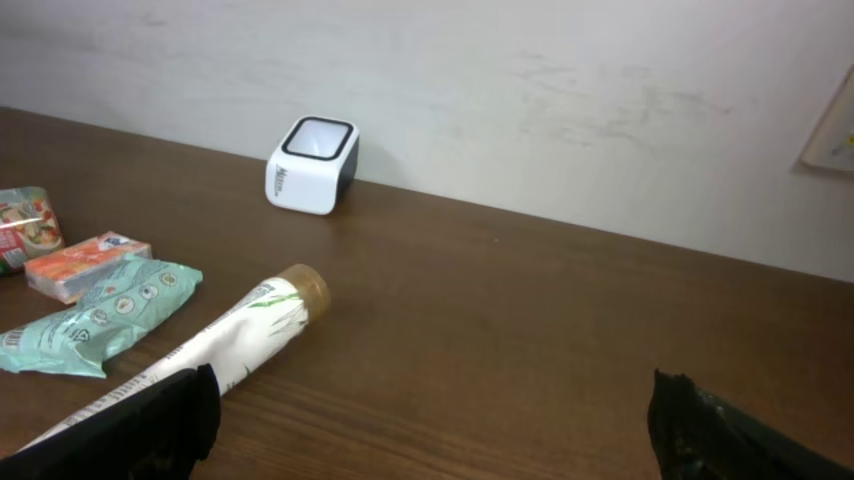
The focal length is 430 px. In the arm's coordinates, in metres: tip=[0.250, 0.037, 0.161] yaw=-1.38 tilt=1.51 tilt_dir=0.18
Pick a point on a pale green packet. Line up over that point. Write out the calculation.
Pale green packet: pixel (63, 344)
Spot straight below the gripper: below the image
Error right in the image ≈ -0.188 m
Error up in the image ≈ 0.113 m
Image right, in the arm's axes = (cos(yaw), sin(yaw)) = (cos(-1.38), sin(-1.38)) = (0.190, -0.982)
Image up, in the arm's axes = (-sin(yaw), cos(yaw)) = (0.982, 0.190)
Move = error right × image right + error up × image up = -0.188 × (0.190, -0.982) + 0.113 × (0.982, 0.190) = (0.075, 0.206) m
Goal = tip + move = (0.250, 0.037) + (0.075, 0.206) = (0.325, 0.243) m
Length of the move = √(0.075² + 0.206²) = 0.219 m
Lined up before the move (within 0.02 m)? 0.219 ≥ 0.02, so no
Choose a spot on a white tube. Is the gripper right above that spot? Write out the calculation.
White tube: pixel (247, 335)
Spot straight below the gripper: below the image
Error right in the image ≈ -0.103 m
Error up in the image ≈ 0.154 m
Image right, in the arm's axes = (cos(yaw), sin(yaw)) = (cos(-1.38), sin(-1.38)) = (0.190, -0.982)
Image up, in the arm's axes = (-sin(yaw), cos(yaw)) = (0.982, 0.190)
Move = error right × image right + error up × image up = -0.103 × (0.190, -0.982) + 0.154 × (0.982, 0.190) = (0.132, 0.130) m
Goal = tip + move = (0.250, 0.037) + (0.132, 0.130) = (0.382, 0.167) m
Length of the move = √(0.132² + 0.130²) = 0.185 m
Lined up (within 0.02 m)? 0.185 ≥ 0.02, so no
